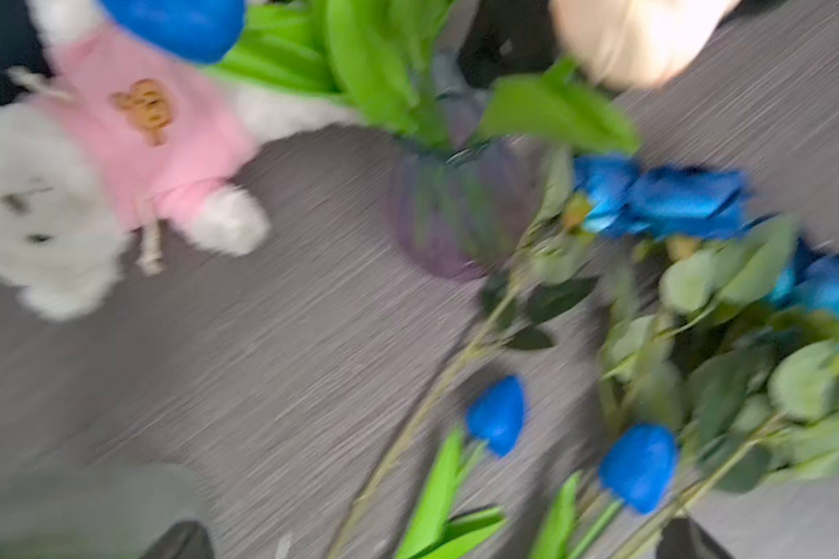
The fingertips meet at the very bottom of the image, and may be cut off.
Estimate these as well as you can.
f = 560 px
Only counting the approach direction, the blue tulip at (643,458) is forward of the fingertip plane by fifteen centimetres.
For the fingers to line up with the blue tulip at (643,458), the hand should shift eleven centimetres right.
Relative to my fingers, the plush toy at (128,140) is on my left.
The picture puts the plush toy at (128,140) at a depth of thirty-seven centimetres.
